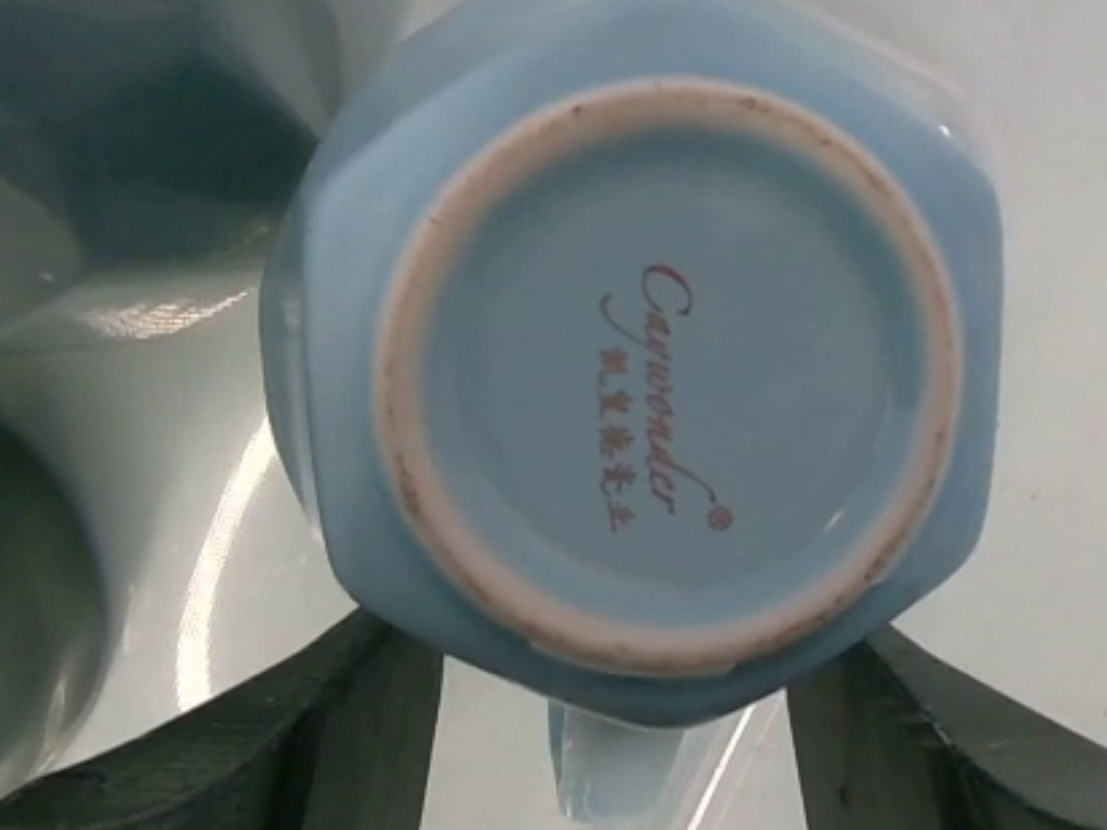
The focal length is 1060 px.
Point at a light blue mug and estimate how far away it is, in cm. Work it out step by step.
Location: (635, 291)
Opposite edges: (371, 84), (900, 612)
Size in pixels = √((900 - 371)² + (612 - 84)²) = 747 px
Real size ≈ 6.5 cm
Depth = focal length × real size / size in pixels = 1060 × 6.5 / 747 = 9.2 cm
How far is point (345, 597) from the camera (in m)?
0.200
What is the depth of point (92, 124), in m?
0.099
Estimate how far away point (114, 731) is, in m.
0.200
